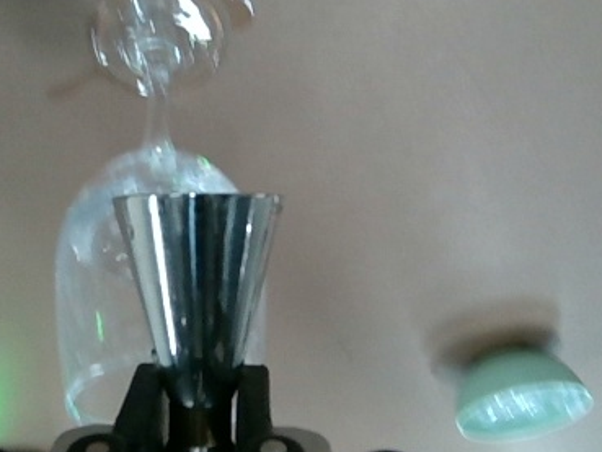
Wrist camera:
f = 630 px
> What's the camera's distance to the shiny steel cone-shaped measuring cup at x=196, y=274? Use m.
It's 0.136 meters away.
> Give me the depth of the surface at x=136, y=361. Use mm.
Depth: 196 millimeters.
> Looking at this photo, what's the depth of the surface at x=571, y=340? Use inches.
Looks like 27.2 inches.
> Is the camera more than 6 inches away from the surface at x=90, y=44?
Yes.
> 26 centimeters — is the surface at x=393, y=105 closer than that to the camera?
No.
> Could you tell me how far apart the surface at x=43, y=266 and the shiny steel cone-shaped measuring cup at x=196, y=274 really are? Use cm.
Just about 36.6 centimeters.
